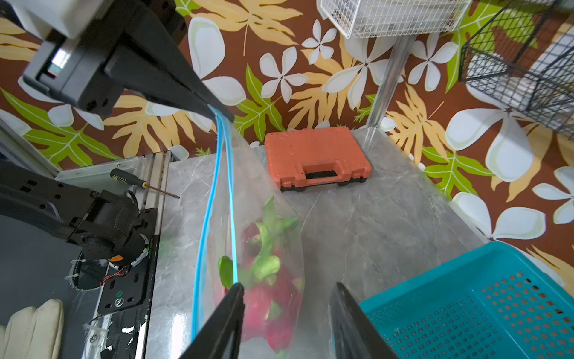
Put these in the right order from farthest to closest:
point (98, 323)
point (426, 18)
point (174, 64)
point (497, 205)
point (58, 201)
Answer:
1. point (497, 205)
2. point (426, 18)
3. point (98, 323)
4. point (58, 201)
5. point (174, 64)

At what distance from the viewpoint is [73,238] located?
302 millimetres

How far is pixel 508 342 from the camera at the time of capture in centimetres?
33.9

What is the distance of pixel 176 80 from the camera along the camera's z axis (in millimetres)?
140

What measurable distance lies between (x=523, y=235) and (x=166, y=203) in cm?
80.9

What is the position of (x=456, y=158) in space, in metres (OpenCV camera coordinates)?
(0.448, -0.051, 0.527)

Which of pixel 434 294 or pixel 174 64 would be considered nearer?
pixel 174 64

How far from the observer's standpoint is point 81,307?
1.172 ft

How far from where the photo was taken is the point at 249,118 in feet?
2.071

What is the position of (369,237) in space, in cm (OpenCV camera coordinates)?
(19.2, 12.4, 46.1)

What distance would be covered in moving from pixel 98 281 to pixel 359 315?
0.513 meters

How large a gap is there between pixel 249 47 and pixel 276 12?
3.68 inches

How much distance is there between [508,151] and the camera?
0.423 meters

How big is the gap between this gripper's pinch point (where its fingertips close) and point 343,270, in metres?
0.361

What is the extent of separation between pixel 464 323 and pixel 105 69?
57.0 cm

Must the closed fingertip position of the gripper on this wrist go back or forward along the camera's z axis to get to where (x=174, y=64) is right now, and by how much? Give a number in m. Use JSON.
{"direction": "forward", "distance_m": 0.039}

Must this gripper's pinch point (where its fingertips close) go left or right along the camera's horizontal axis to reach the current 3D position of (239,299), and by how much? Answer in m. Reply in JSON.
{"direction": "left", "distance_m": 0.020}

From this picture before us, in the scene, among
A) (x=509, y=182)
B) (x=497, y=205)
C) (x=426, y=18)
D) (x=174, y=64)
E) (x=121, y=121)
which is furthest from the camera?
(x=121, y=121)

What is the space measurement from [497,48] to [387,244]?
1.429 feet

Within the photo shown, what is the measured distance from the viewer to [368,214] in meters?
0.500

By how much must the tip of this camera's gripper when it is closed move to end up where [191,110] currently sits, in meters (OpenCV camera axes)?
(-0.073, -0.099, 0.059)

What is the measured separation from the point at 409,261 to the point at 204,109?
47.6 centimetres

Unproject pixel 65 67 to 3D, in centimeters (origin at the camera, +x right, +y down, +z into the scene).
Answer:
(-12.3, -5.8, 11.2)

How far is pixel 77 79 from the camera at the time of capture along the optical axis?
0.375 feet

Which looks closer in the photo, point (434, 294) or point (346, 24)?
point (434, 294)

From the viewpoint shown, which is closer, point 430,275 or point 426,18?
point 430,275

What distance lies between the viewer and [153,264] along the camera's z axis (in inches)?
16.20
